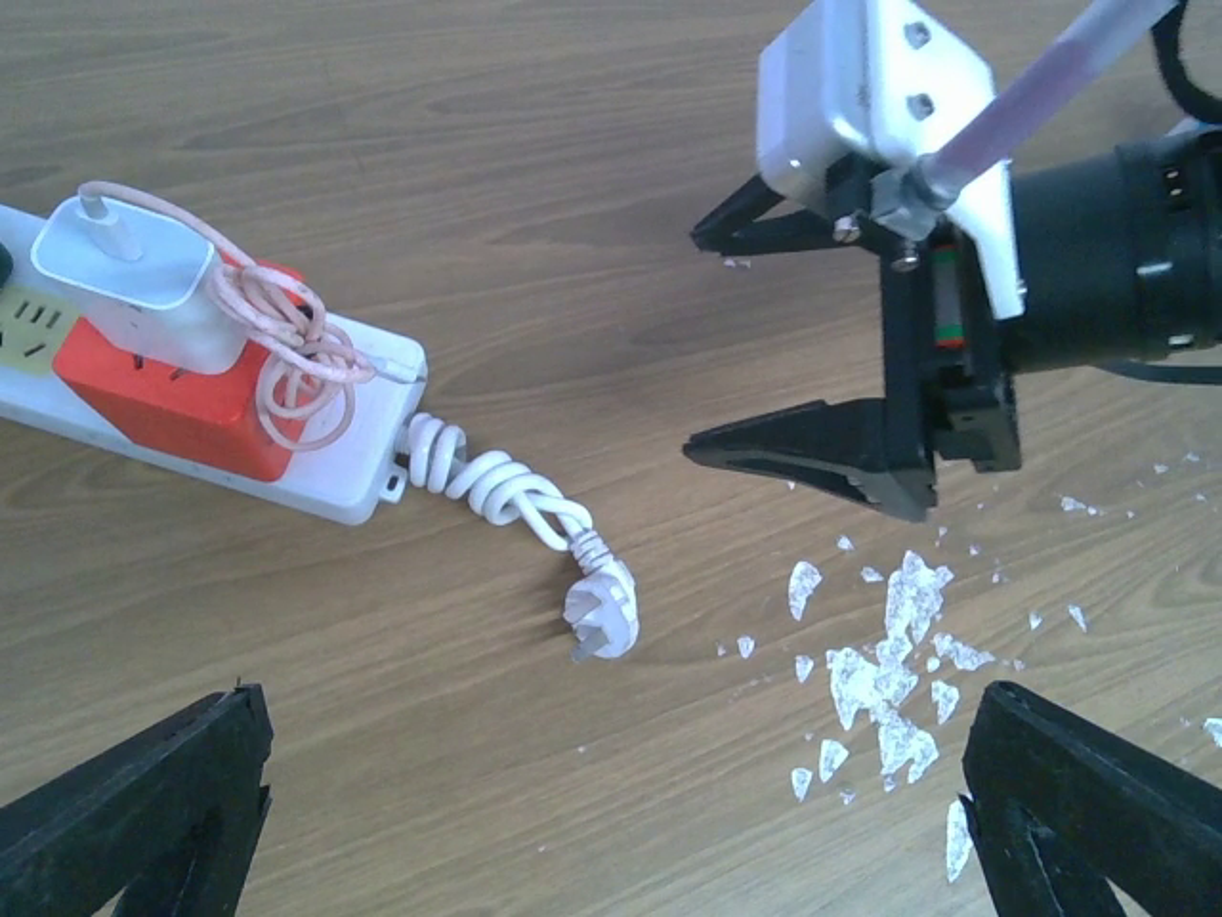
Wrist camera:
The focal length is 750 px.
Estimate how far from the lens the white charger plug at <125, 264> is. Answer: Maybe 0.196 meters.
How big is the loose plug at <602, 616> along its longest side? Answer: About 0.049 meters.
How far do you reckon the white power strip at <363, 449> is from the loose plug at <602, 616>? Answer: Somewhere around 0.115 meters.
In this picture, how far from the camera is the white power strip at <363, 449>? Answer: Its depth is about 0.295 meters.
